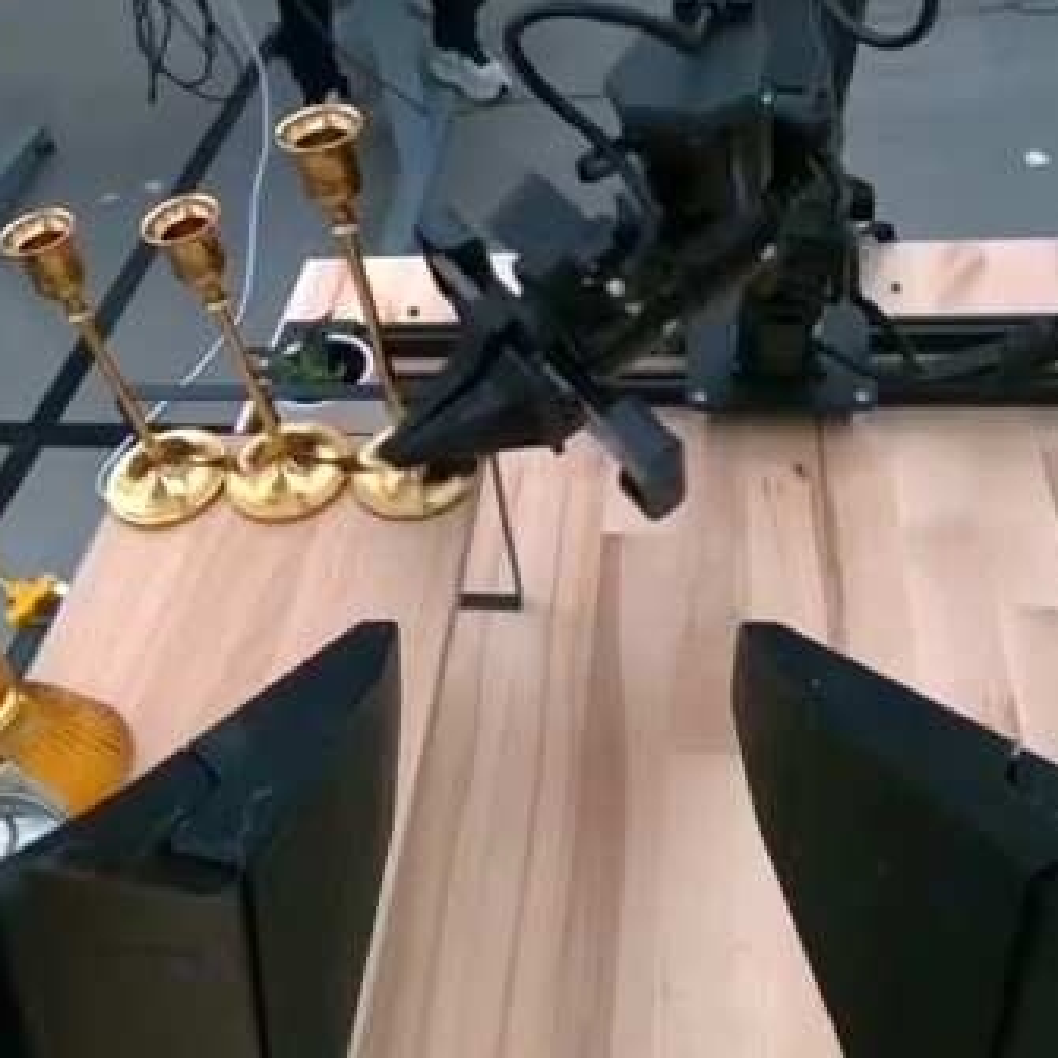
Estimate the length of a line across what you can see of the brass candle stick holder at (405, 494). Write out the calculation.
Physical size ~ 19.5 cm
Opposite edges: (297, 114), (427, 517)
Size in pixels = sqrt((427 - 297)**2 + (517 - 114)**2) = 423 px
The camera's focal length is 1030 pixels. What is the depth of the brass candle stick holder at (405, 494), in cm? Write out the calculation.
Depth = focal length * physical size / size in pixels = 1030 * 19.5 / 423 = 47.5 cm
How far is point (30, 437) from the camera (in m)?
2.11
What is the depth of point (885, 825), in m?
0.07
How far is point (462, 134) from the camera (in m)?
2.70
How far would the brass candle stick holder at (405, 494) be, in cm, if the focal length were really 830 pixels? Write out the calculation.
Depth = focal length * physical size / size in pixels = 830 * 19.5 / 423 = 38.3 cm
